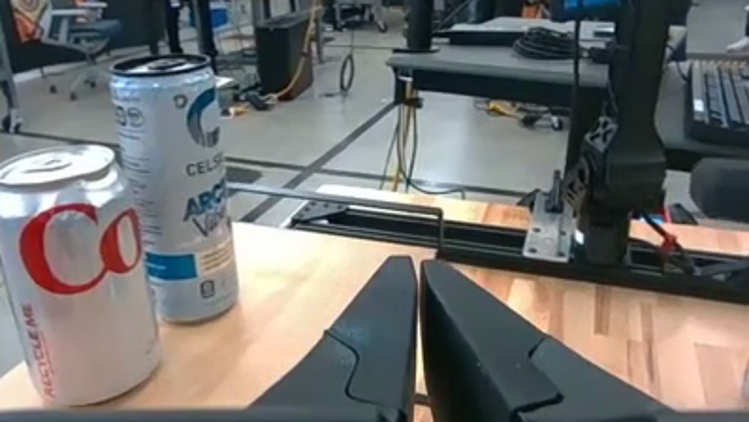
Operator: Longest visible extent of the silver-and-red can at pixel <61, 206>?
Robot: ~12.6 centimetres
Operator: How far off is the silver-and-red can at pixel <61, 206> from whoever took this picture?
Robot: ~26.7 centimetres
Operator: Give an estimate of the distance between the silver-and-red can at pixel <61, 206> and the tall can at pixel <164, 93>.
Robot: ~8.1 centimetres
Operator: what depth is the tall can at pixel <164, 93> at
Robot: ~31.8 centimetres
